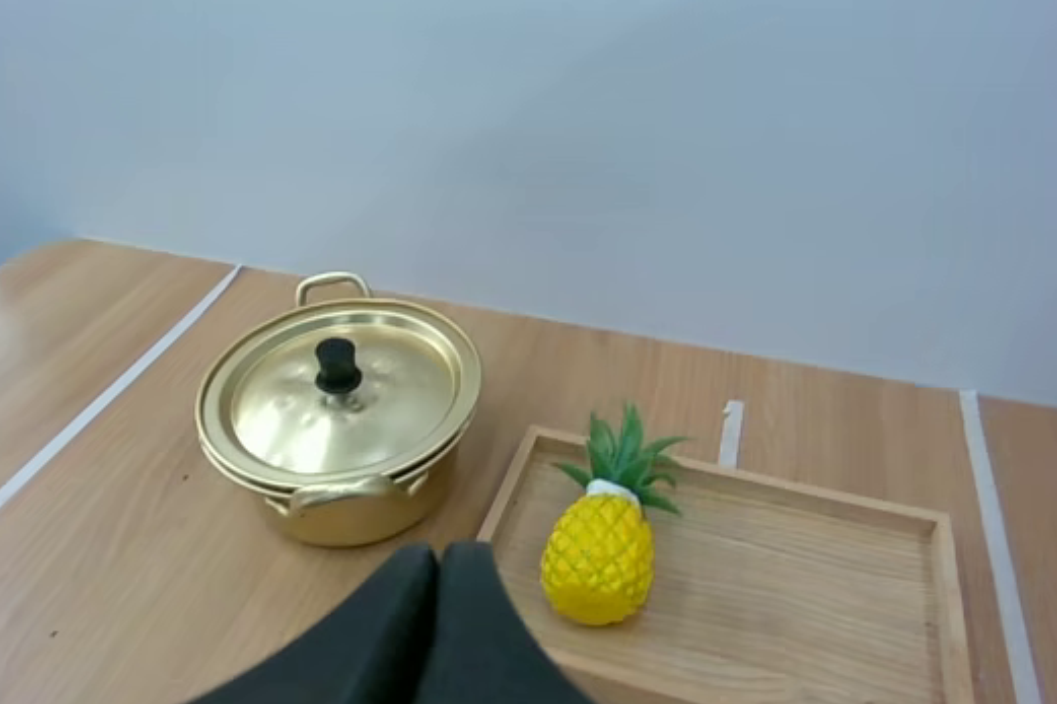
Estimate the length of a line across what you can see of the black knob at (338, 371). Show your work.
Real size ≈ 3.4 cm
Endpoints: (338, 337), (338, 394)
Size in the image = 394 − 337 = 57 px
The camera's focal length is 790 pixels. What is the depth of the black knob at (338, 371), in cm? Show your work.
Depth = focal length × real size ÷ size in the image = 790 × 3.4 ÷ 57 = 47.1 cm
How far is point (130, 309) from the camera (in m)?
0.67
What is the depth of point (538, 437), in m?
0.52
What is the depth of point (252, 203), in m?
0.67
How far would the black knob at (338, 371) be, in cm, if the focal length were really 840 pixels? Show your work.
Depth = focal length × real size ÷ size in the image = 840 × 3.4 ÷ 57 = 50.1 cm
